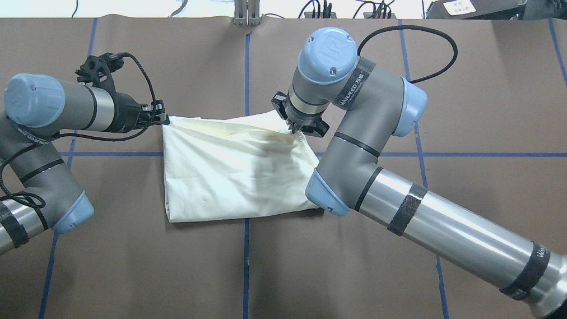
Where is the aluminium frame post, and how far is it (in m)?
(246, 12), 0.995 m
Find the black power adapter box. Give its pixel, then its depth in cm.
(437, 9), 112.2 cm
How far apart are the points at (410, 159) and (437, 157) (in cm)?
6.2
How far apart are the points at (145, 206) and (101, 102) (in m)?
0.268
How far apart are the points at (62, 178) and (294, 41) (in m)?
0.676
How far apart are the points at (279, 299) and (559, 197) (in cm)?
66.3
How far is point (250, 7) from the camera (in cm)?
97.9
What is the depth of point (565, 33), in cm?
103.1
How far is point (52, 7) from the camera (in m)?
1.196
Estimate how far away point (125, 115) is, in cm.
70.5
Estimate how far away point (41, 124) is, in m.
0.583
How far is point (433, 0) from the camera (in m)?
1.175
